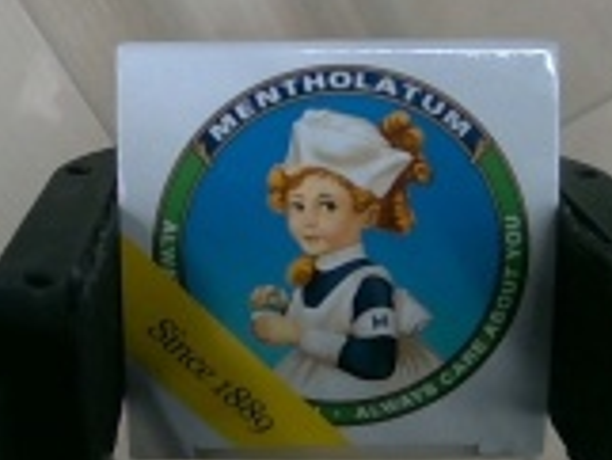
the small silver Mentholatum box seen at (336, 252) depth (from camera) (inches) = 3
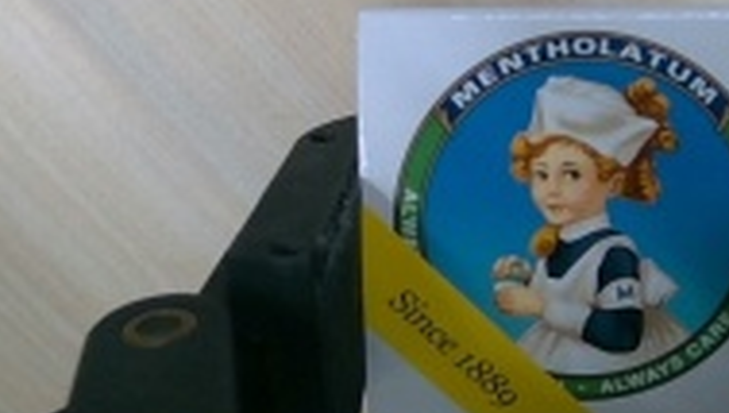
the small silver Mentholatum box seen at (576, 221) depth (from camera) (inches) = 3
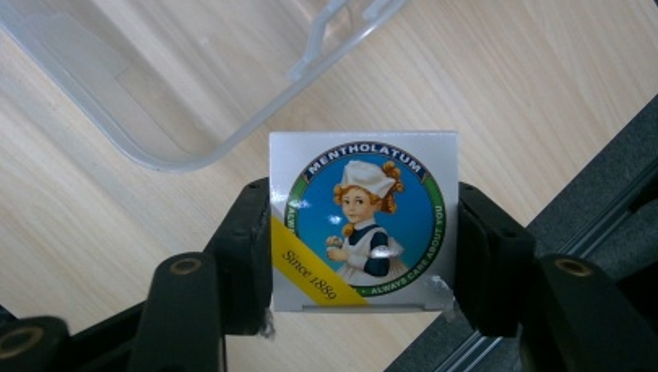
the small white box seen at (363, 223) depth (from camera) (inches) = 3
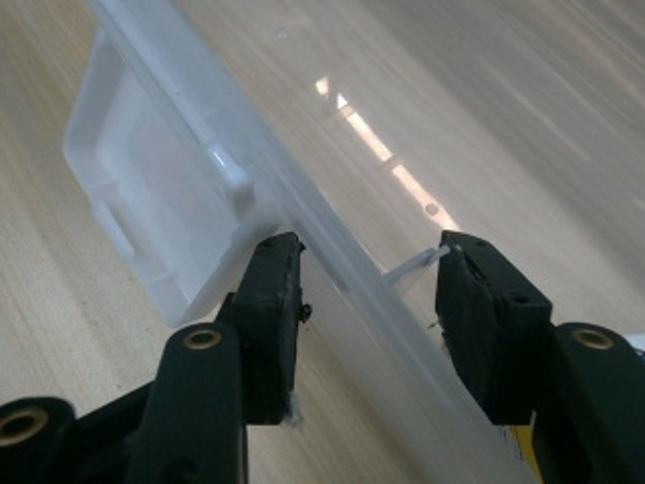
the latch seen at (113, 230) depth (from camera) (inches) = 5
